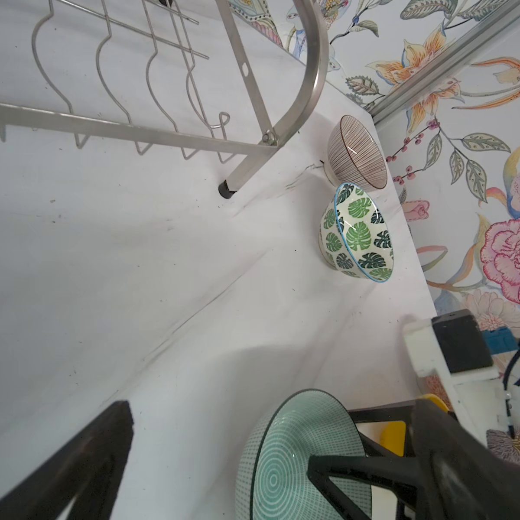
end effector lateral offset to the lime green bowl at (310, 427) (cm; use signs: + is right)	+3
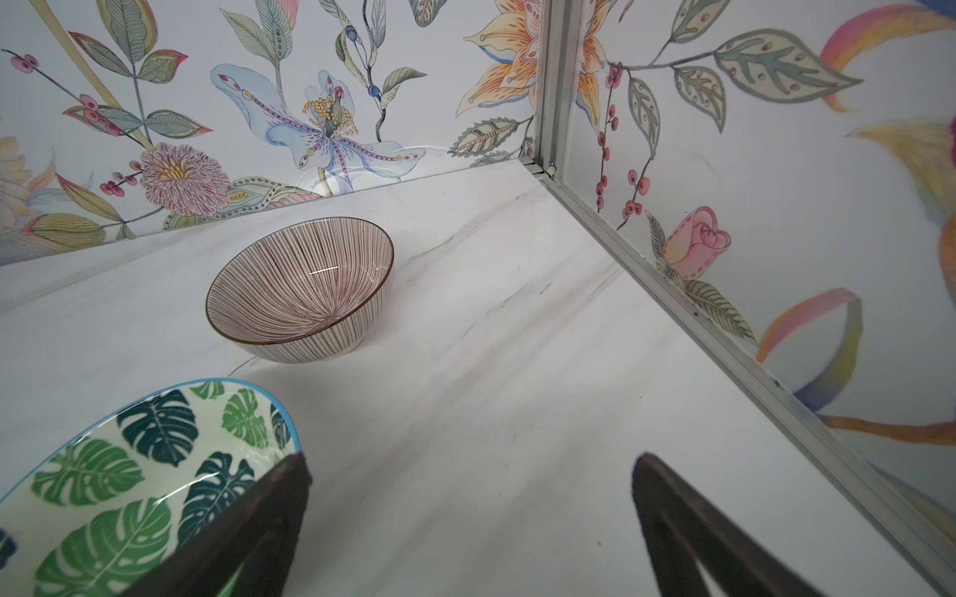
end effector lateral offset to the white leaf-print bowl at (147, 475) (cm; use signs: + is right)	-15
